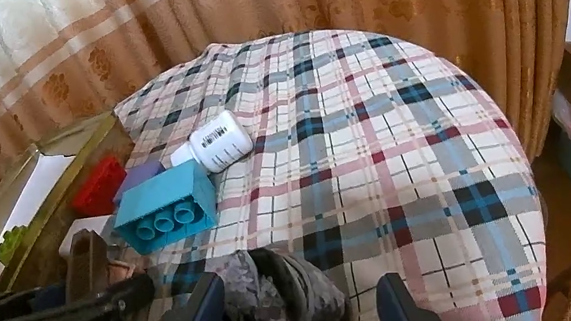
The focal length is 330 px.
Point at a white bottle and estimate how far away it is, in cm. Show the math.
Pixel: (220, 141)
Opposite edges: (196, 130), (223, 169)
Span in pixels = sqrt((223 - 196)**2 + (169 - 130)**2) = 47 px
Real span ~ 3.4 cm
Depth = focal length * real span / span in pixels = 330 * 3.4 / 47 = 23.9 cm
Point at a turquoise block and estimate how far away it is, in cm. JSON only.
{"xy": [154, 212], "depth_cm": 20.1}
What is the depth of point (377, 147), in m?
0.199
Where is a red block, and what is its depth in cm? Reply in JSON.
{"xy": [94, 199], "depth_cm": 24.6}
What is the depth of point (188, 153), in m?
0.231
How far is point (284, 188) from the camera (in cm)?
20.7
